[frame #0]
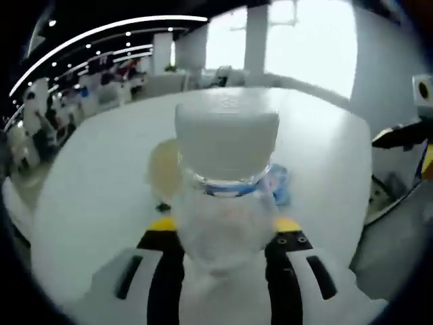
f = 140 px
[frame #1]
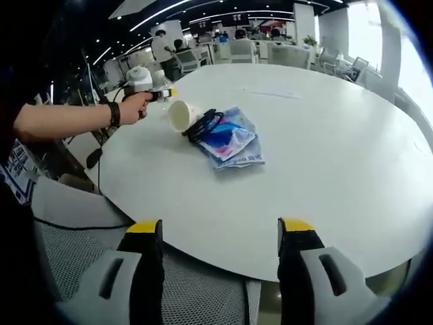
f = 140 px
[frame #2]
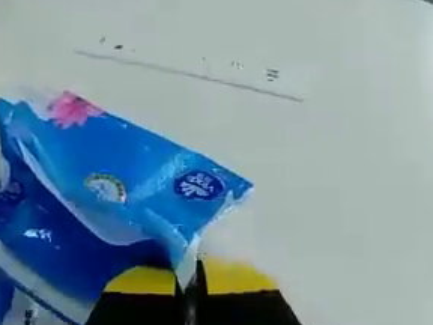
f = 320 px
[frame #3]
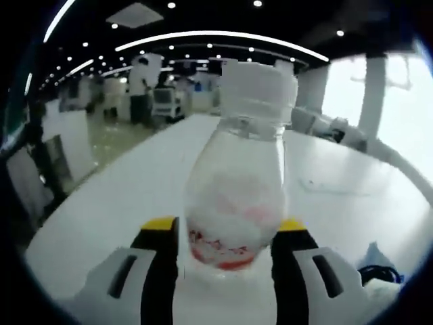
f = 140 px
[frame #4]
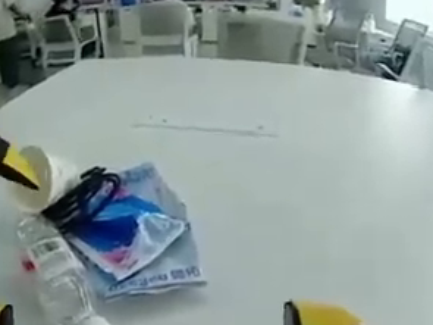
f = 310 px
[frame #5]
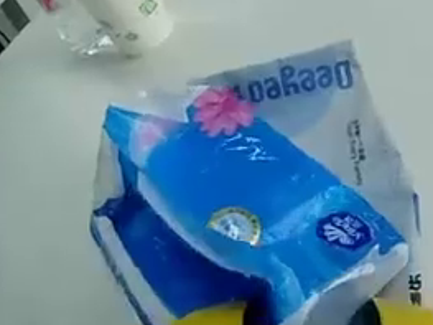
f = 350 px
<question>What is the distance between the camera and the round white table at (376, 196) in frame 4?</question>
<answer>Around 0.438 meters.</answer>
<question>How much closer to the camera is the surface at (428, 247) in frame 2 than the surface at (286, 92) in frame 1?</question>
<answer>0.268 meters.</answer>
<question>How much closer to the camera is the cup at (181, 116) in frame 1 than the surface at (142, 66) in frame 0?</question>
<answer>3.717 meters.</answer>
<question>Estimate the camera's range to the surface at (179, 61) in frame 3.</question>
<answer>Around 2.674 meters.</answer>
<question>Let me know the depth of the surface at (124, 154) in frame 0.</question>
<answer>Around 0.315 meters.</answer>
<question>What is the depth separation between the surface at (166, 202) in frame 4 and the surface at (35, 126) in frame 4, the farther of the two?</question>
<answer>Around 0.221 meters.</answer>
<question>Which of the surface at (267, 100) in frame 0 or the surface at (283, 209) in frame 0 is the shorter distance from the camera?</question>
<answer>The surface at (283, 209) in frame 0.</answer>
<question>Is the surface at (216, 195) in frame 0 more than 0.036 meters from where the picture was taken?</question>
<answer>Yes.</answer>
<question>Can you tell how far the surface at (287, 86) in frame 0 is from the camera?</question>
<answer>Around 2.136 meters.</answer>
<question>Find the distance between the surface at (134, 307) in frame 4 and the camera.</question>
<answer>Around 0.268 meters.</answer>
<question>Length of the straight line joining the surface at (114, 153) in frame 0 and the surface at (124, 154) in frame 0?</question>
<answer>Around 0.039 meters.</answer>
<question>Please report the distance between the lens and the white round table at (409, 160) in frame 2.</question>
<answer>Around 0.296 meters.</answer>
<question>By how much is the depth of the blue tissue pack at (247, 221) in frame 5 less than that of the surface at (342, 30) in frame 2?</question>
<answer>0.361 meters.</answer>
